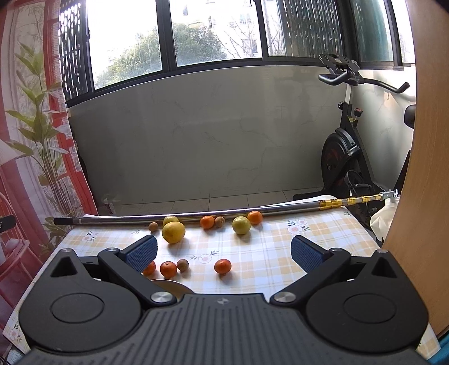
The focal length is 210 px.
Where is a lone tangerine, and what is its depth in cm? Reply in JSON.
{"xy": [222, 266], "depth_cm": 40.7}
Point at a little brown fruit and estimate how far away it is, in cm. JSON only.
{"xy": [153, 227], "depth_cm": 57.5}
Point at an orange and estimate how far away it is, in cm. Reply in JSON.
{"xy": [207, 222], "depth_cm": 56.0}
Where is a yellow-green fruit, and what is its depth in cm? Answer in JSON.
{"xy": [170, 219], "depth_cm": 56.0}
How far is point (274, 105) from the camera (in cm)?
138.1
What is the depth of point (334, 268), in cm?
7.0
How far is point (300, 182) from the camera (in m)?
1.632
